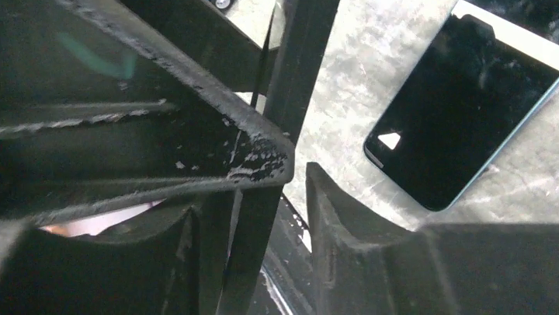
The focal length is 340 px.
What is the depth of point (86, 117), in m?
0.077
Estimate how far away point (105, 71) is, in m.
0.076
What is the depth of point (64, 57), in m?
0.074
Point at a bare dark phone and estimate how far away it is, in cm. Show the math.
Pixel: (521, 30)
Endpoints: (437, 33), (531, 114)
Span in pixels = sqrt((531 - 437)**2 + (114 - 33)**2) = 124 px
Physical span ~ 7.2 cm
Depth = focal length * physical span / span in pixels = 340 * 7.2 / 124 = 19.7 cm
